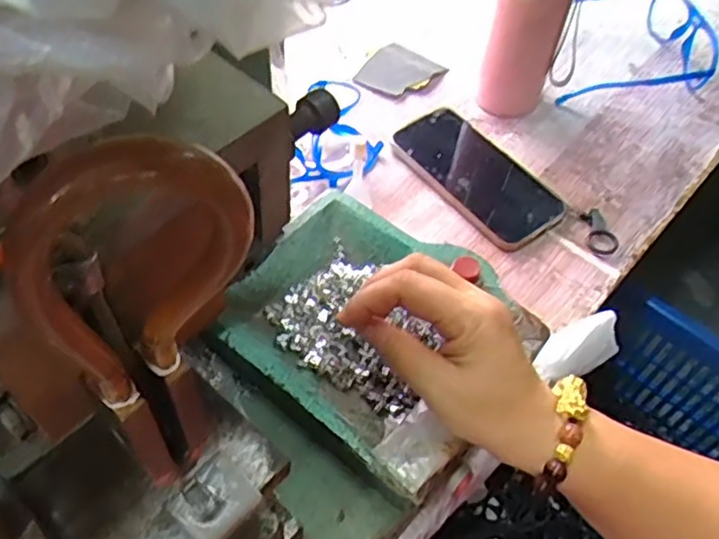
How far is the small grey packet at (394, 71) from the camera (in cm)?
66.6
